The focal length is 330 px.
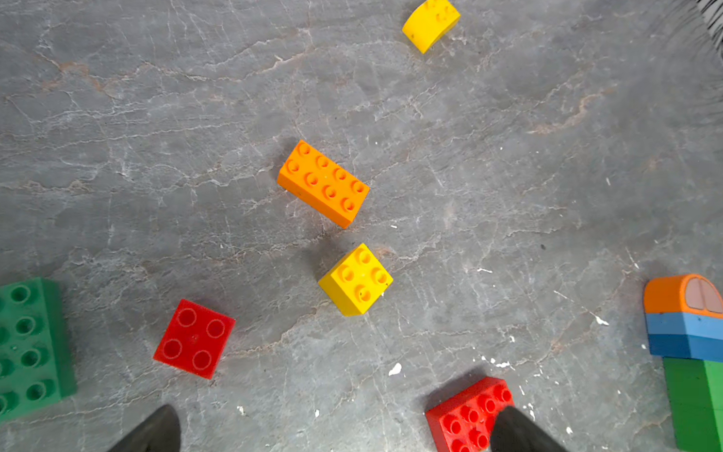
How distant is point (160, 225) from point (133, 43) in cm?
13.5

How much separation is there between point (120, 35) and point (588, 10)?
0.546 meters

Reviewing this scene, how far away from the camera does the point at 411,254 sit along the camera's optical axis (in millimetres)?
272

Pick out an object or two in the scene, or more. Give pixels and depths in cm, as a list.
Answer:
- loose yellow brick [355, 279]: 20.7 cm

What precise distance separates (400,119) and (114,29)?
23.5 centimetres

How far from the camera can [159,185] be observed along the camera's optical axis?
0.215m

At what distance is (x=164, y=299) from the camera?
0.199 metres

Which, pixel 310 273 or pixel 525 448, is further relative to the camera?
pixel 310 273

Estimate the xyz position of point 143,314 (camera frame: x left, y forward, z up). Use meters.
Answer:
(0.137, 0.193, -0.052)

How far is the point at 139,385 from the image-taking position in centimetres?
18.3

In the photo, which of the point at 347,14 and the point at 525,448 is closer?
the point at 525,448

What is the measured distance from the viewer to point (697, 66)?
525mm

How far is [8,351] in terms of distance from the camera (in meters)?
0.151

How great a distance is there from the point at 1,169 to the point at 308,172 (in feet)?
0.626

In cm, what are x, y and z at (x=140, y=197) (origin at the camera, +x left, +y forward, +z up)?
(15.0, 20.9, 1.8)

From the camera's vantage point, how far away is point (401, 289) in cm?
26.1

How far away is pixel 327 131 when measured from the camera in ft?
0.897

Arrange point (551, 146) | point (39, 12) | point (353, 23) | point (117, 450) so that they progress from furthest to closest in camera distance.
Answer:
point (551, 146) > point (353, 23) > point (39, 12) > point (117, 450)
